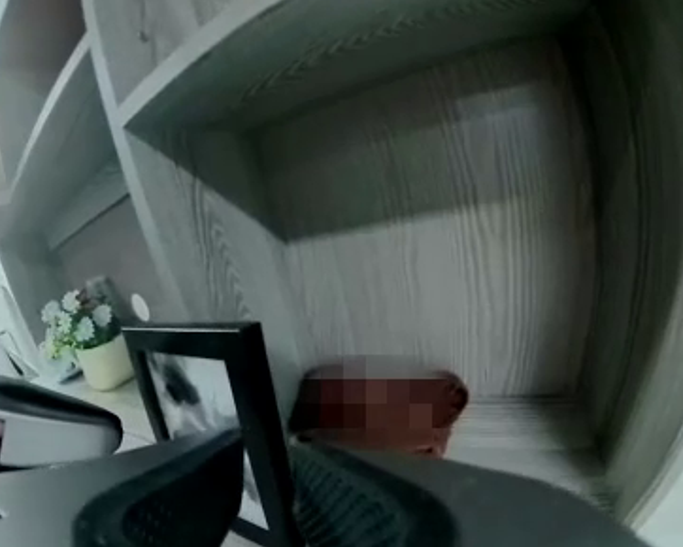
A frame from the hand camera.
[INFO] distance from camera to the point at column 378, row 238: 236 mm
[INFO] camera-nearest of the point at column 272, row 25 and the point at column 491, row 374: the point at column 272, row 25
[INFO] the point at column 444, row 136 depth estimate: 197 mm
[INFO] camera proximity the point at column 249, row 114 vs the point at column 308, row 357: the point at column 249, row 114
